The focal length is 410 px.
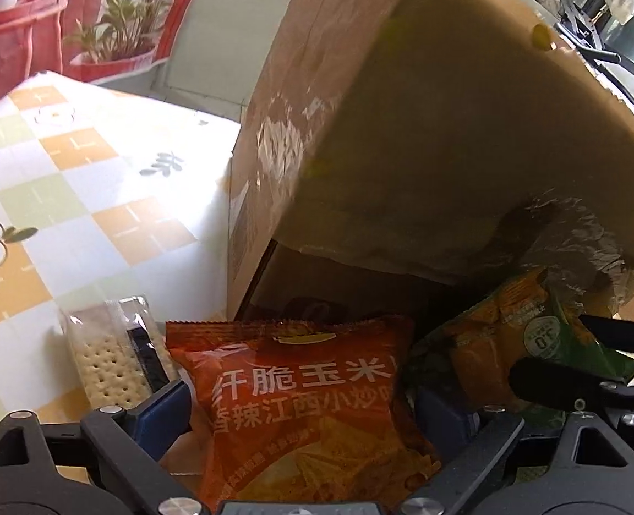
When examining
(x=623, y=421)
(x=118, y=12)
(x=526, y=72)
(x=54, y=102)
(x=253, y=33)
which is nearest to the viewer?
(x=623, y=421)

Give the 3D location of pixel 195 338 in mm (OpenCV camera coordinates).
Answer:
(-55, 36, 177)

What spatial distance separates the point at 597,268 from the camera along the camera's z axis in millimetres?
212

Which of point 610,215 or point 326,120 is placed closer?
point 326,120

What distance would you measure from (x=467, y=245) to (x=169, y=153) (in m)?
0.252

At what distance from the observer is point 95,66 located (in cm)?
88.8

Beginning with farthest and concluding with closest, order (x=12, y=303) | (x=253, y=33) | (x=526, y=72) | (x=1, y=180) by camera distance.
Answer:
1. (x=253, y=33)
2. (x=1, y=180)
3. (x=12, y=303)
4. (x=526, y=72)

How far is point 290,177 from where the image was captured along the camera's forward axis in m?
0.167

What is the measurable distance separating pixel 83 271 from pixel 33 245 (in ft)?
0.132

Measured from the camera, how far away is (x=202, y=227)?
0.277 metres

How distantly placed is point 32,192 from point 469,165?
267 mm

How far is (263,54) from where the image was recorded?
1.441m

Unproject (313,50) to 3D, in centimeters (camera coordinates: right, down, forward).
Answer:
(-0.1, -9.6, 17.3)

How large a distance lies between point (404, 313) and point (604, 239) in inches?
4.99

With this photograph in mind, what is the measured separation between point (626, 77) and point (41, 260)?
183.2cm

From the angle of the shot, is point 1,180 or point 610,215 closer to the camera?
point 610,215

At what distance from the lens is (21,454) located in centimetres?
7.0

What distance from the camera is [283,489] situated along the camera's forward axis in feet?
0.395

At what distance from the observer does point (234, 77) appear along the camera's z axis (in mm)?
1490

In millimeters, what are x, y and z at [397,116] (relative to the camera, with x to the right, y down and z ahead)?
(28, -49, 133)

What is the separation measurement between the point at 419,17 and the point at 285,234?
100 mm

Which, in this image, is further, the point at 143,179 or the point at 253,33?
the point at 253,33

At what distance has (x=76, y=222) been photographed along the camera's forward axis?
231 millimetres
